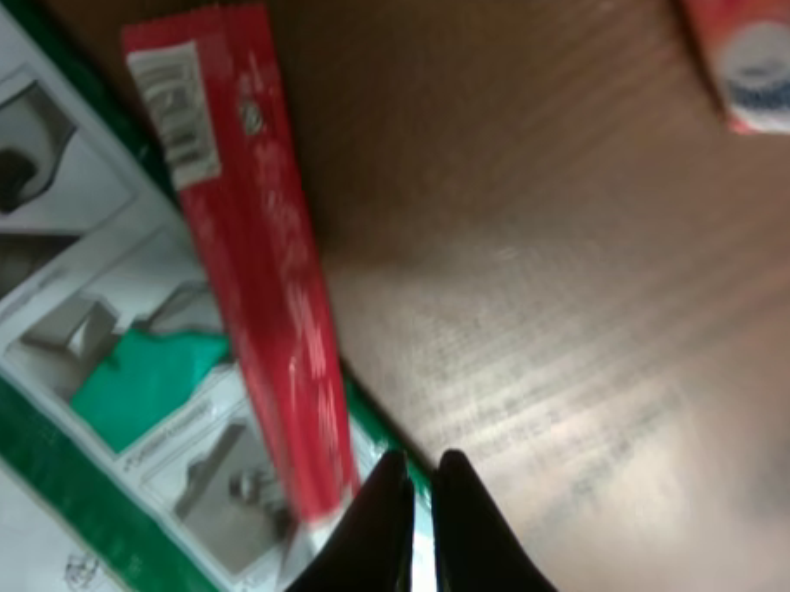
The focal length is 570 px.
The white barcode label @ 163,66 is approximately 0.5 inches in width.
The actual length of the white barcode label @ 163,66 is close to 1.2 inches.
distance from the white barcode label @ 163,66 to the red packet @ 201,63 is roughly 0.3 inches
In the depth comparison of the green packet @ 68,471 and the white barcode label @ 163,66, the closer one is the white barcode label.
The red packet @ 201,63 has a depth from the camera of 4.9 inches.
